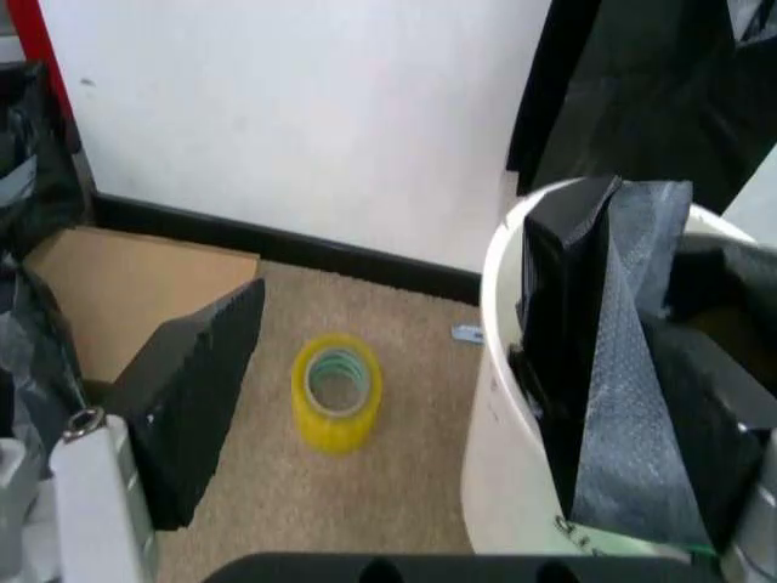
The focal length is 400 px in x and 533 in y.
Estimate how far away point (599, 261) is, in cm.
10.2
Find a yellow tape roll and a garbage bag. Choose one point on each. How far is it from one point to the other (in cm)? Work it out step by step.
Yellow tape roll: pixel (330, 431), depth ~ 49.8 cm
Garbage bag: pixel (633, 470), depth ~ 9.1 cm
Gap in the image plane ~ 16.2 cm
Depth gap = 49.8 - 9.1 = 40.7 cm
Straight-line distance = sqrt(gap in the image plane**2 + depth gap**2) = sqrt(16.2**2 + 40.7**2) = 43.8 cm
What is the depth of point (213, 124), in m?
0.564
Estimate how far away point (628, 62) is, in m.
0.423
